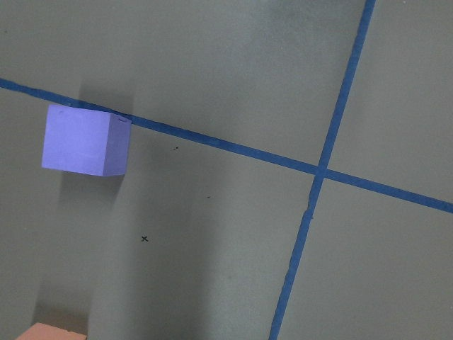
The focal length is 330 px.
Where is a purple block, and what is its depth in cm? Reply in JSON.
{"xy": [85, 141], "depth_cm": 30.2}
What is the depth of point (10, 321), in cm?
36.9
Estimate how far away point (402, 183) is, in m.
0.35
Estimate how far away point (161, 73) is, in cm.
35.7
